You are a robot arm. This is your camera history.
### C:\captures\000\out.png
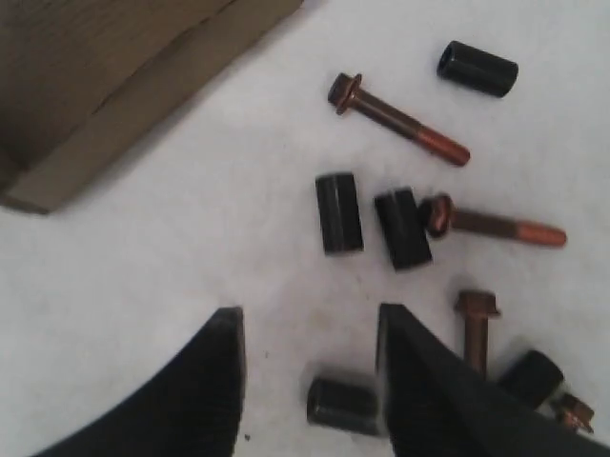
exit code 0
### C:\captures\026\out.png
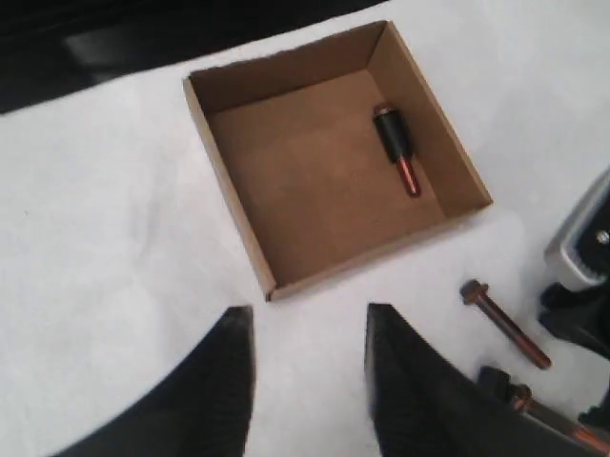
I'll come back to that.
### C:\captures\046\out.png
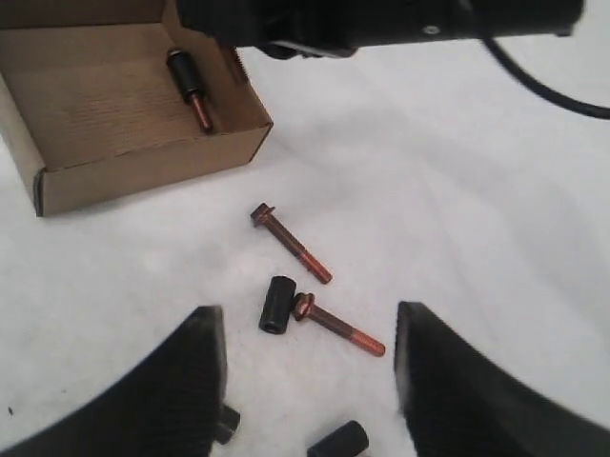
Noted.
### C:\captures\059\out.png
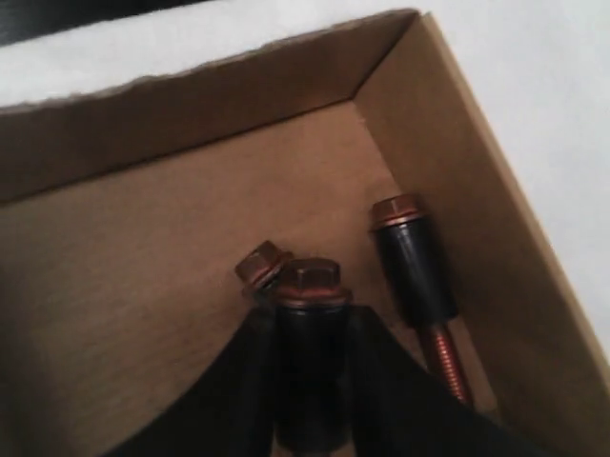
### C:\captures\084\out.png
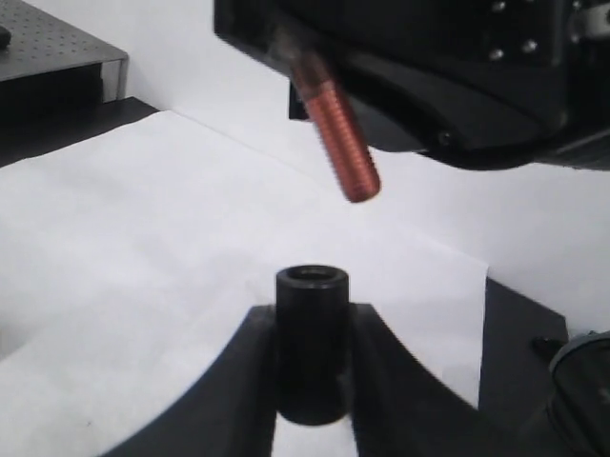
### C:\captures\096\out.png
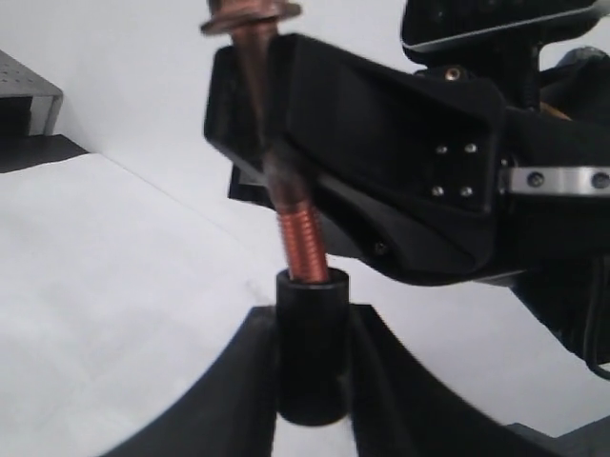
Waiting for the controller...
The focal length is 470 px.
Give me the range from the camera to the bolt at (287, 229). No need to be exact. In camera coordinates, the bolt at (287, 229) has a depth of 11cm.
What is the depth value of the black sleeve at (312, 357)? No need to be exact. From the lens, the black sleeve at (312, 357) is about 10cm away.
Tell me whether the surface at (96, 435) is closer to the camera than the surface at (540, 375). yep
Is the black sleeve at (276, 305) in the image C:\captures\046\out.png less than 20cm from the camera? nope
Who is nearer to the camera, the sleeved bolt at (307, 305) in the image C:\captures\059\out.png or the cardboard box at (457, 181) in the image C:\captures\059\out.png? Of the two, the sleeved bolt at (307, 305) in the image C:\captures\059\out.png and the cardboard box at (457, 181) in the image C:\captures\059\out.png, the one nearest the camera is the sleeved bolt.
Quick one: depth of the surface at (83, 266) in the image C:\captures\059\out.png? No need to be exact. Along the camera's viewing axis, the surface at (83, 266) in the image C:\captures\059\out.png is 14cm out.
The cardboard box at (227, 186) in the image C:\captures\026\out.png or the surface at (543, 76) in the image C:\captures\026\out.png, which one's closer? Of the surface at (543, 76) in the image C:\captures\026\out.png and the cardboard box at (227, 186) in the image C:\captures\026\out.png, the shallower in depth is the cardboard box at (227, 186) in the image C:\captures\026\out.png.
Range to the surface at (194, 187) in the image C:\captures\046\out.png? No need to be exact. From where the picture was taken, the surface at (194, 187) in the image C:\captures\046\out.png is about 33cm away.
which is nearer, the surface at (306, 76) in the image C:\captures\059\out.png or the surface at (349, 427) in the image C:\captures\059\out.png Of the surface at (306, 76) in the image C:\captures\059\out.png and the surface at (349, 427) in the image C:\captures\059\out.png, the shallower in depth is the surface at (349, 427) in the image C:\captures\059\out.png.
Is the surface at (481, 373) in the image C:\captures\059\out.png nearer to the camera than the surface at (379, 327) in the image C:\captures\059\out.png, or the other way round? Between the surface at (379, 327) in the image C:\captures\059\out.png and the surface at (481, 373) in the image C:\captures\059\out.png, the lens is nearest to the surface at (379, 327) in the image C:\captures\059\out.png.
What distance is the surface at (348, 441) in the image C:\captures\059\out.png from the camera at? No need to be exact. The z-distance from the camera to the surface at (348, 441) in the image C:\captures\059\out.png is 11cm.
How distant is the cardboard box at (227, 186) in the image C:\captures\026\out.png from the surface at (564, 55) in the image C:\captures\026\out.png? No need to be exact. The actual distance between the surface at (564, 55) in the image C:\captures\026\out.png and the cardboard box at (227, 186) in the image C:\captures\026\out.png is close to 31cm.
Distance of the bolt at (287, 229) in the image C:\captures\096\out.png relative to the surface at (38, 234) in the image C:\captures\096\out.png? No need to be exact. Measured point to point, the surface at (38, 234) in the image C:\captures\096\out.png and the bolt at (287, 229) in the image C:\captures\096\out.png are 54cm apart.
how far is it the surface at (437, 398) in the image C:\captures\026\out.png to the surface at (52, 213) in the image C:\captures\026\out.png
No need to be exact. The direct distance between the surface at (437, 398) in the image C:\captures\026\out.png and the surface at (52, 213) in the image C:\captures\026\out.png works out to 30cm.
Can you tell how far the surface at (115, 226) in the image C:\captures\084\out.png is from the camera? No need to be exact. In camera coordinates, the surface at (115, 226) in the image C:\captures\084\out.png has a depth of 53cm.
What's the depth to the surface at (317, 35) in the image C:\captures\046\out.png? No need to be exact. The camera sees the surface at (317, 35) in the image C:\captures\046\out.png at a depth of 21cm.
